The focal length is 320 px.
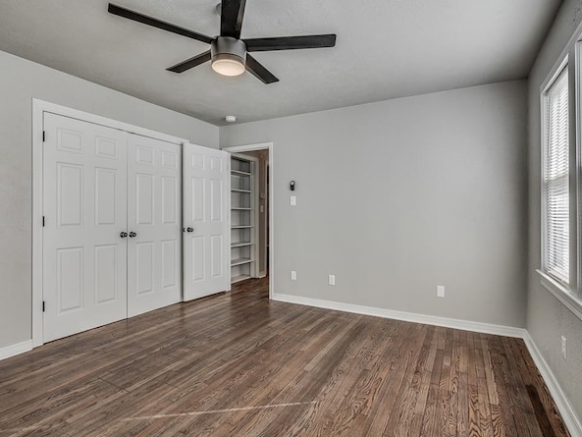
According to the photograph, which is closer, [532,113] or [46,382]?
[46,382]

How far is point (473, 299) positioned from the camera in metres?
3.39

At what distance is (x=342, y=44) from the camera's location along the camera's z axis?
254 centimetres

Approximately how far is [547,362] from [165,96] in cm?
435

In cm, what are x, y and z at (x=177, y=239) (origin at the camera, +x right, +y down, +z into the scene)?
(-153, 28, 430)

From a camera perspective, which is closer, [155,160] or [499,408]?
[499,408]

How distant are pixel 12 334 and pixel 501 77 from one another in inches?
200

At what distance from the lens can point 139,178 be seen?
12.5 ft

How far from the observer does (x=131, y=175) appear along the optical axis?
3.71m

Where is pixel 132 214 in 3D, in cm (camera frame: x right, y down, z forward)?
(-186, -5, 373)

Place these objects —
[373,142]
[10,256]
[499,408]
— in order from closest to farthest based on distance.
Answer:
1. [499,408]
2. [10,256]
3. [373,142]

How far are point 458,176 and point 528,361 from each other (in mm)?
1819

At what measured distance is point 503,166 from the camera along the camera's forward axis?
10.7 ft

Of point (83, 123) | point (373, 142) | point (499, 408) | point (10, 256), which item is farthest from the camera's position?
point (373, 142)

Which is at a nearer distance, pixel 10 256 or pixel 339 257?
pixel 10 256

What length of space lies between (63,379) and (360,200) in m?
3.31

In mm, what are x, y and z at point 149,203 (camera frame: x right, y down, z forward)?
(-1741, -183, 3931)

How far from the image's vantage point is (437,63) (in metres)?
2.86

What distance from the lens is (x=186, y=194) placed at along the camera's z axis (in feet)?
14.2

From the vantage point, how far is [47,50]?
8.70 feet

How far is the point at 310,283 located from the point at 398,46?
9.58 feet

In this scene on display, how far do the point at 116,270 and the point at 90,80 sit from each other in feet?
6.65

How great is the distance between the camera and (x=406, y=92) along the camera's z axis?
3.57 meters
